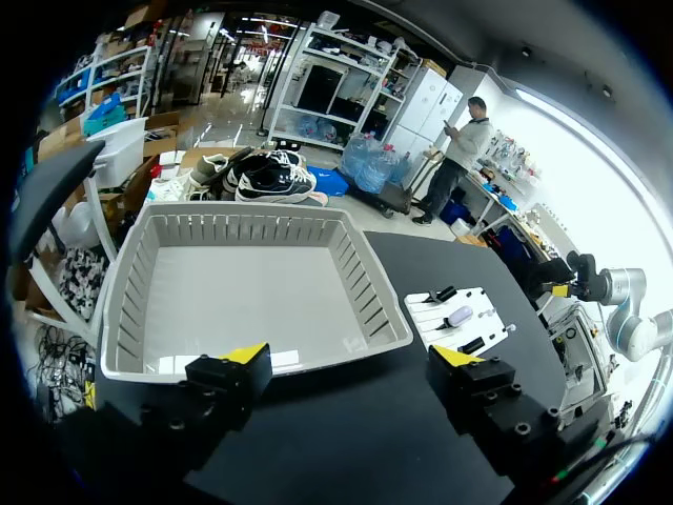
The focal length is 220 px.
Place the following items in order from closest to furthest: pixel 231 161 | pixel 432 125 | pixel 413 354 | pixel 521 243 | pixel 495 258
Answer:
pixel 413 354, pixel 231 161, pixel 495 258, pixel 521 243, pixel 432 125

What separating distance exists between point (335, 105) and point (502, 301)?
10.025ft

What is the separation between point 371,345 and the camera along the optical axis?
296mm

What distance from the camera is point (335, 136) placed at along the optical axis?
2831mm

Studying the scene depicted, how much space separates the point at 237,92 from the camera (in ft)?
10.149

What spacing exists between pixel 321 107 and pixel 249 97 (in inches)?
92.89

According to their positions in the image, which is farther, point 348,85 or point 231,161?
point 348,85

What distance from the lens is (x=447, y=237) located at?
8.488 ft

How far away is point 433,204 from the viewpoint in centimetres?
221.3

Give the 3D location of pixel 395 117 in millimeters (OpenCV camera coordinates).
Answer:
(642, -2153, 2678)

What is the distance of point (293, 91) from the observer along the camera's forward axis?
2.159 meters

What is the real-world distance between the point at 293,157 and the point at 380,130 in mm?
2799

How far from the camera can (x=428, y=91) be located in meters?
2.336

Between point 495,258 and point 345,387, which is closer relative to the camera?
point 345,387

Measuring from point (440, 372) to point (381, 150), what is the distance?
2.086m

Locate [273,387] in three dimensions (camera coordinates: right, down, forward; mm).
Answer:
(-90, 141, 216)

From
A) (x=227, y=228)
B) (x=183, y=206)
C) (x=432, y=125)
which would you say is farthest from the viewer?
(x=432, y=125)

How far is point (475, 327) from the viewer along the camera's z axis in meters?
0.417

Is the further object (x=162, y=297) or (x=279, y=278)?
(x=279, y=278)

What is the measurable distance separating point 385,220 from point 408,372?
2027 mm

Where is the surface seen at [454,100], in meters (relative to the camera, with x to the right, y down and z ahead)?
(1.628, -2.601, 2.511)

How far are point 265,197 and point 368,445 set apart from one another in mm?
604

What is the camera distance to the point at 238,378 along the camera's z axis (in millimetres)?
65
